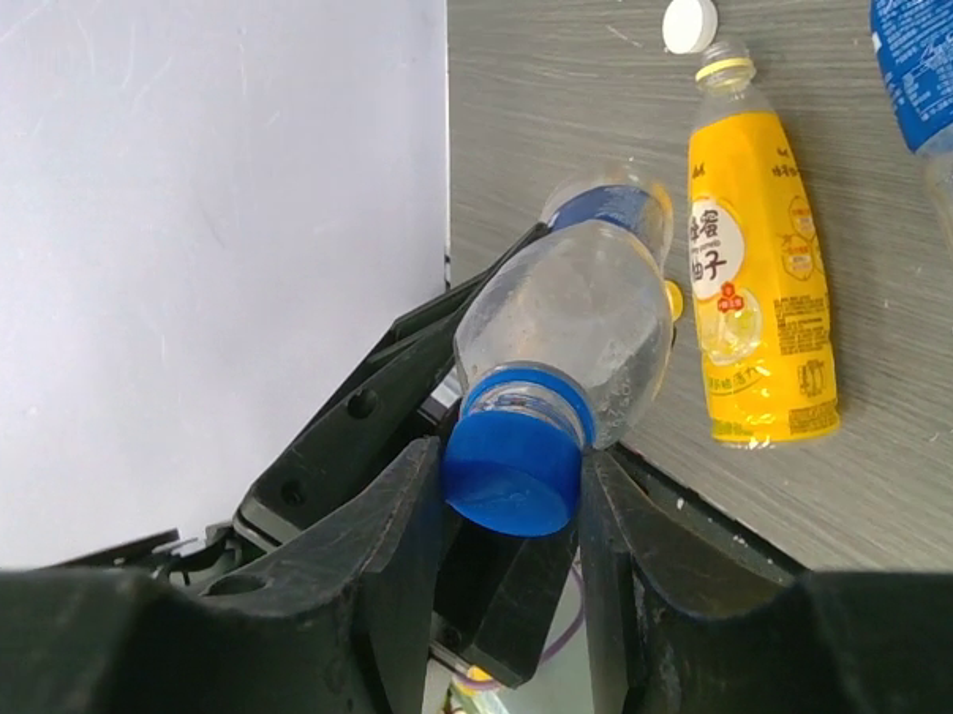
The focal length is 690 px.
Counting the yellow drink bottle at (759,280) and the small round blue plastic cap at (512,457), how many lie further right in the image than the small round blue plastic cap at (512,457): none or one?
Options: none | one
one
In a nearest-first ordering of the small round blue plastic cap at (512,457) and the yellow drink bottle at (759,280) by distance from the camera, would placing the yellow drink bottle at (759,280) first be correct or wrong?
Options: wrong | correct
wrong
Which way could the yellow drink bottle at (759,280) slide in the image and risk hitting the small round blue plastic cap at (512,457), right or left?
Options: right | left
left
